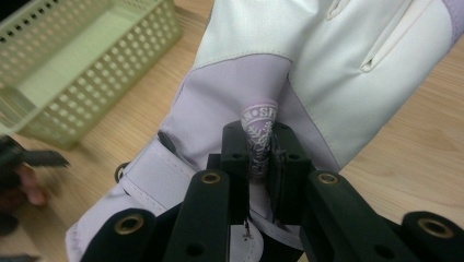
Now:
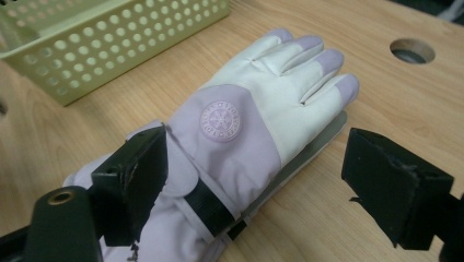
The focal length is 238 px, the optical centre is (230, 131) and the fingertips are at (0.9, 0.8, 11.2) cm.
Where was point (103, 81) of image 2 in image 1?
[94, 122]
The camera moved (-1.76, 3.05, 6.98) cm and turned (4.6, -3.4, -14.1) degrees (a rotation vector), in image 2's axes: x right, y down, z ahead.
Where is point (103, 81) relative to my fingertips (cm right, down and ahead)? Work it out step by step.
In image 1: (94, 122)
Lens distortion: small
Without the rotation = (94, 122) rotated by (-4.6, 3.4, 14.1) degrees = (116, 111)
Shift in y = 111 - 81 = 30 px
Pixels from centre = 111 - 131 = -20 px
Depth = (focal length * move down - pixels from centre * move ahead) / shift = (238 * 3.05 - (-20) * 6.98) / 30 = (725.9 - (-139.6)) / 30 = 865.5 / 30 = 28.9 cm
Right of the camera ≈ -15.6 cm
Down from the camera ≈ -6.2 cm
Offset = (right, down, depth) - fingertips = (-15.6, -6.2, 28.9) - (0.9, 0.8, 11.2) = (-16.5, -7.0, 17.7) cm
Would closing now pinch that exact spot? no
